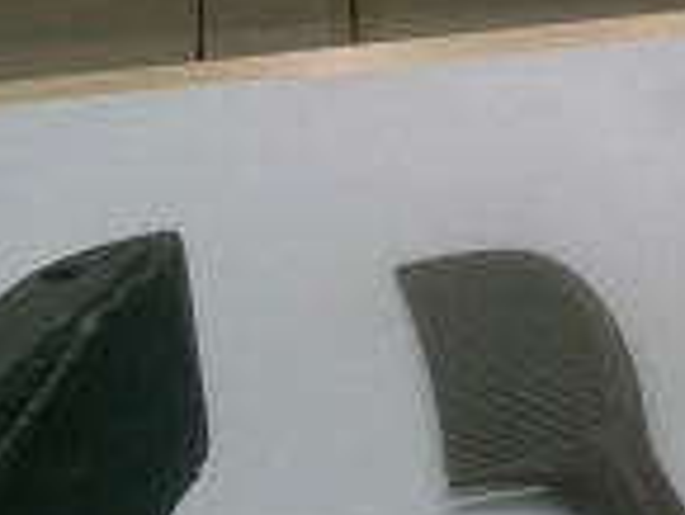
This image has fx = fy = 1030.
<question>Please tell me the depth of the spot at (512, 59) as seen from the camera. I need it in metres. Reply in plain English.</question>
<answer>From the viewpoint of this photo, the spot at (512, 59) is 0.478 metres away.</answer>
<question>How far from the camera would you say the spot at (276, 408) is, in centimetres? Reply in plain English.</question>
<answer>Seen from the camera, the spot at (276, 408) lies at a depth of 26.4 centimetres.</answer>
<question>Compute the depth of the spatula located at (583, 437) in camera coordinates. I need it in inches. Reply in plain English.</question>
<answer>Seen from the camera, the spatula located at (583, 437) lies at a depth of 9.0 inches.</answer>
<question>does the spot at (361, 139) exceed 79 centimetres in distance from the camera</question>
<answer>no</answer>
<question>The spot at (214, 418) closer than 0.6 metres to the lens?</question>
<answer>yes</answer>
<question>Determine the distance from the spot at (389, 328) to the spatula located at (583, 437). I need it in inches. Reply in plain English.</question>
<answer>The spot at (389, 328) and the spatula located at (583, 437) are 3.0 inches apart.</answer>
